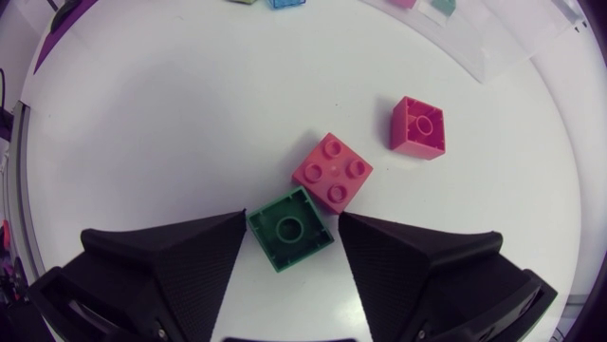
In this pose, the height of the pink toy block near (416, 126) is 0.024 m.
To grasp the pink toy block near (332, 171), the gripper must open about 0.031 m.
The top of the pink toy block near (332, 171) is 0.021 m above the table.
